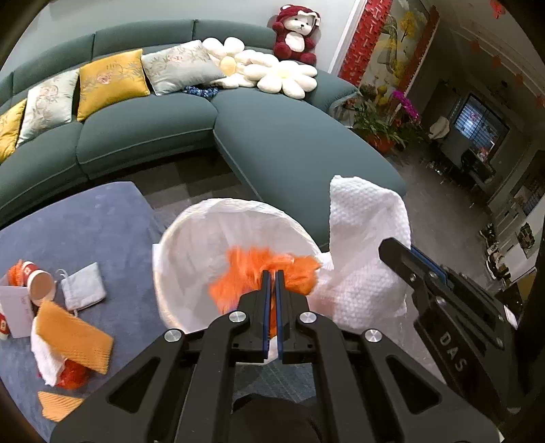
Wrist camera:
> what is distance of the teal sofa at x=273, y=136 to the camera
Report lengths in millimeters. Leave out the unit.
793
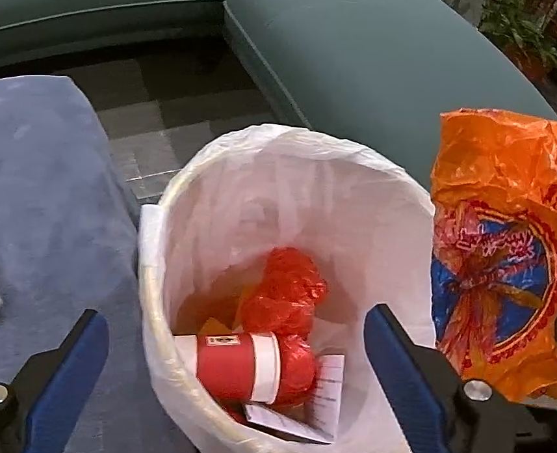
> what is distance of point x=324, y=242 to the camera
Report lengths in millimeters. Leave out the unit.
401
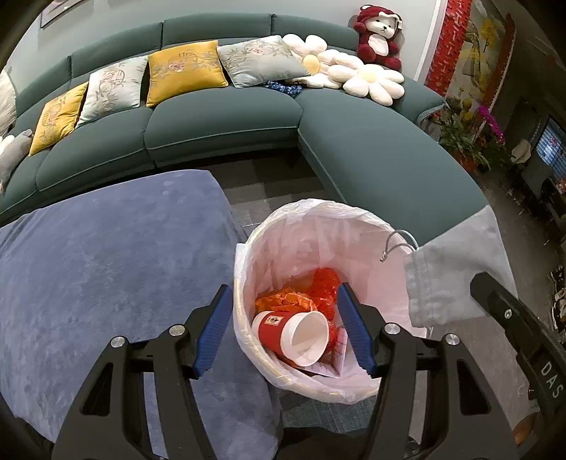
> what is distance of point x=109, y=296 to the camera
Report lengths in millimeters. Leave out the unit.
255
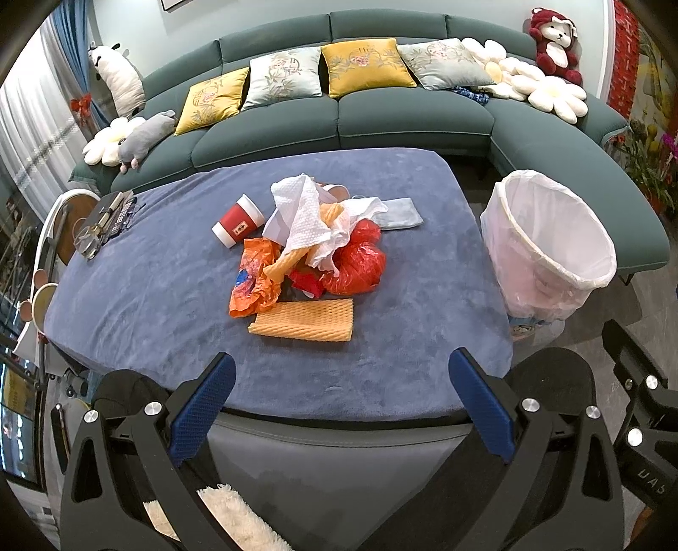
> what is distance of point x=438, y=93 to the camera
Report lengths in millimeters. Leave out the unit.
953
